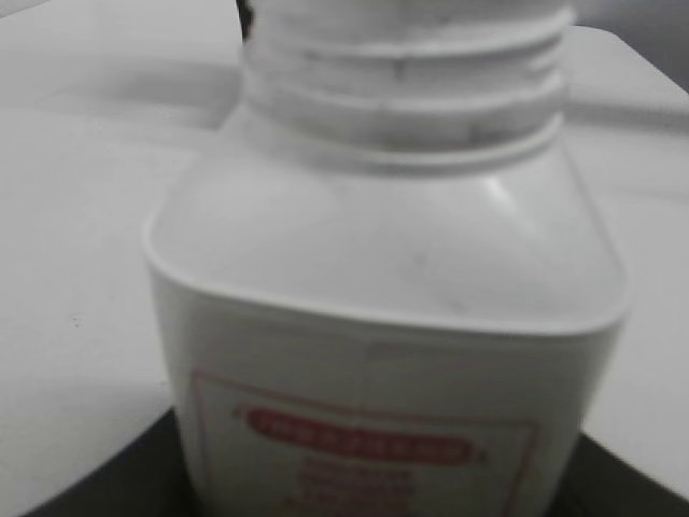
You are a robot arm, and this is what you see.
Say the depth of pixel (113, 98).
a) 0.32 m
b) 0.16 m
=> a
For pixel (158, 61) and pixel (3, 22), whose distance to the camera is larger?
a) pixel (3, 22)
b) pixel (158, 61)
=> a
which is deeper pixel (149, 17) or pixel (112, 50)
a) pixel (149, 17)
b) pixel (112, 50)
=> a
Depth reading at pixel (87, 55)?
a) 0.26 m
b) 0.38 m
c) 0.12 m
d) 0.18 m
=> b
